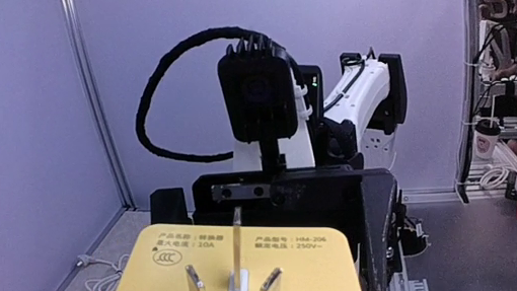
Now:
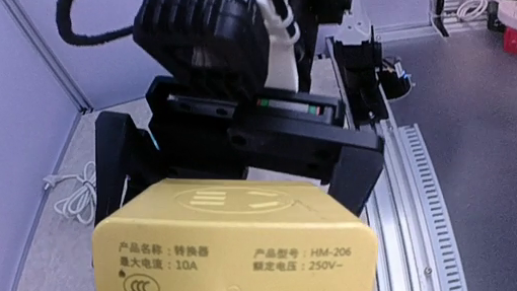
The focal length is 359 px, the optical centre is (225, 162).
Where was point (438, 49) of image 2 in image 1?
[457, 213]
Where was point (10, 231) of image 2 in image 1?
[35, 290]
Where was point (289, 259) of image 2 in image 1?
moved
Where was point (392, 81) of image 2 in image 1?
[411, 239]
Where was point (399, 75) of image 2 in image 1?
[418, 234]
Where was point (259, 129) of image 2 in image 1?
moved
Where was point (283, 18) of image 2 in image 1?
moved
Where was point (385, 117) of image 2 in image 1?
[399, 270]
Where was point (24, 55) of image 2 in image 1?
[90, 140]
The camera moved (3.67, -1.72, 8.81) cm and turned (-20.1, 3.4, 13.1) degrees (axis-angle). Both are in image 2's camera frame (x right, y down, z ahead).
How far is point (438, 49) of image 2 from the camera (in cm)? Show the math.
Match in image 1: (457, 213)
Lens distortion: too large to triangulate
Depth by eye ~ 69.6 cm
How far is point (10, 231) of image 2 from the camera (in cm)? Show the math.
Match in image 1: (35, 290)
Lens distortion: too large to triangulate
Depth by eye ~ 71.0 cm
